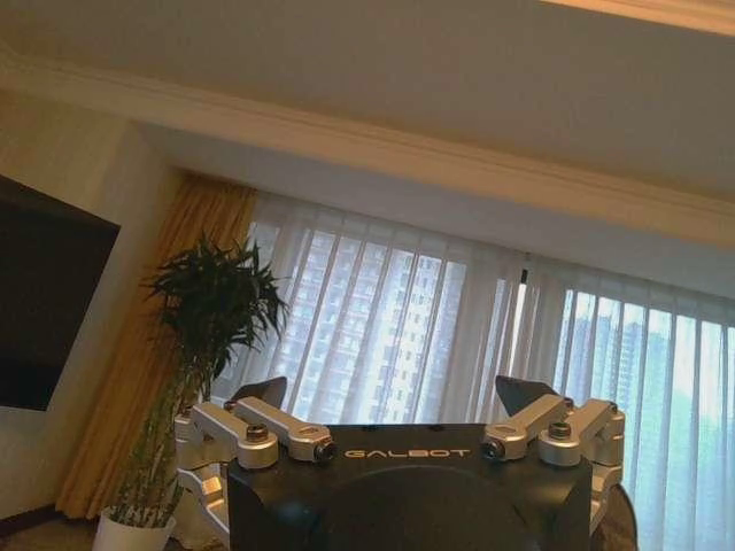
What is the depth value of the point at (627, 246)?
8 feet.
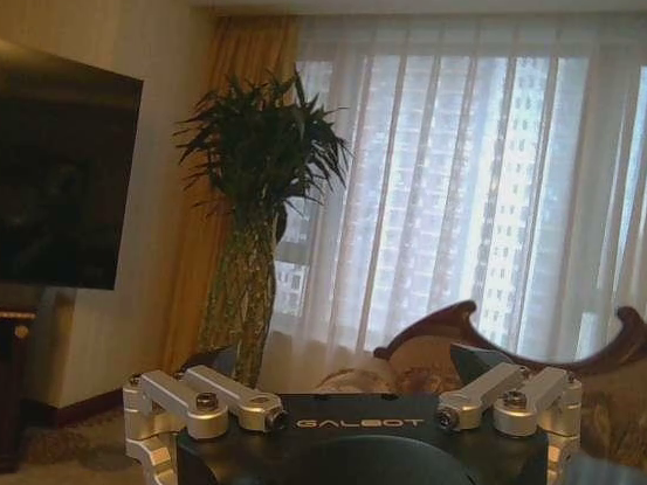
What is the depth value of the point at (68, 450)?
6 feet.
